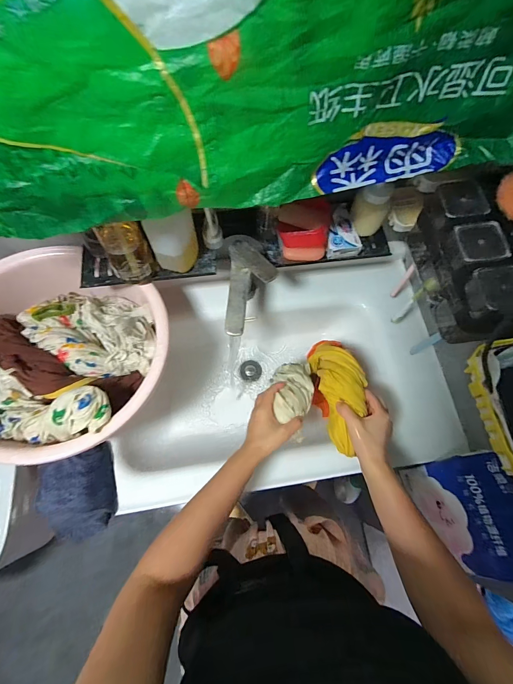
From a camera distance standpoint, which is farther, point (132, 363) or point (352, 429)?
point (132, 363)

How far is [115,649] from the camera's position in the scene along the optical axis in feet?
0.912

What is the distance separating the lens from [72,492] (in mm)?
562

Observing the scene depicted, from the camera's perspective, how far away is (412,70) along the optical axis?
0.284 metres

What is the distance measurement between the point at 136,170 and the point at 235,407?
58.1 cm

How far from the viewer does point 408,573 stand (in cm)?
40.8

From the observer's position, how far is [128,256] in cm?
53.7

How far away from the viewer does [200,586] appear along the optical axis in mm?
478

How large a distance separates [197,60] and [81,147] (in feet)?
0.437

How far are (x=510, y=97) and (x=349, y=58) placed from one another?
180 millimetres

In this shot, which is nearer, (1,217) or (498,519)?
(1,217)

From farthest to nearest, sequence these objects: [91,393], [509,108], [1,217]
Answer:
[91,393], [1,217], [509,108]

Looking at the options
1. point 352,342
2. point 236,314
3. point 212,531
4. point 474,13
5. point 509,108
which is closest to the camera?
point 474,13

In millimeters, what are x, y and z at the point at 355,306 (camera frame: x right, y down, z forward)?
(237, -86, 745)

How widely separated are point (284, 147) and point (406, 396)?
56.0 centimetres

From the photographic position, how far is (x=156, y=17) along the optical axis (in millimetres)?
221

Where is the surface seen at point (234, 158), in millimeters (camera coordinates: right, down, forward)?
(-23, -190, 324)

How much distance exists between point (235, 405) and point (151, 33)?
0.676 meters

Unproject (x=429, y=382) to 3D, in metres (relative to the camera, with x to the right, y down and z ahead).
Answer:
(0.367, 0.085, 0.661)

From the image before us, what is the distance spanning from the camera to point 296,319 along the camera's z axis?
0.805m

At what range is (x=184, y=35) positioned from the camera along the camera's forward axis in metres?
0.229

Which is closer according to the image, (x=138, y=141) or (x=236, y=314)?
(x=138, y=141)

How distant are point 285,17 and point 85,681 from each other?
536 millimetres
